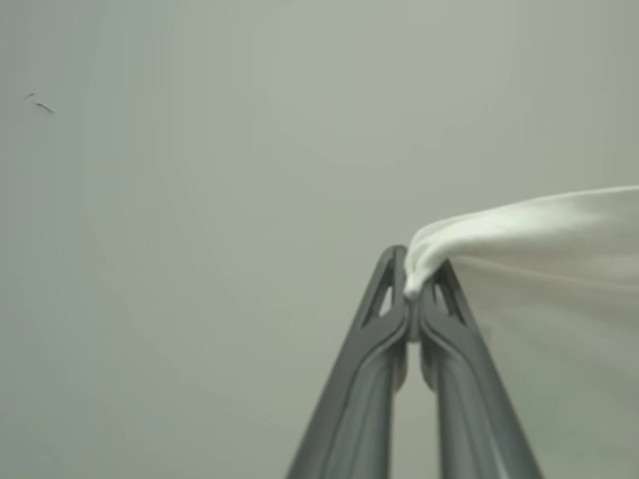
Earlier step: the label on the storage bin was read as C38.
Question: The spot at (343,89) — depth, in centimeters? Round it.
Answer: 29 cm.

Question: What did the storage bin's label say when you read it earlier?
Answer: It said C38.

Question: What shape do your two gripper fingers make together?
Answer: They lean in towards each other and meet near the tips, like an upside-down V.

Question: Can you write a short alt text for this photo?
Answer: A dark gripper pinches a piece of white fabric in front of a plain, pale grey-green surface.

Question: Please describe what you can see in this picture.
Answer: My dark grey gripper fingers are closed on the end of a white cloth that stretches off to the right, against a plain pale surface with a couple of tiny dark marks at the upper left.

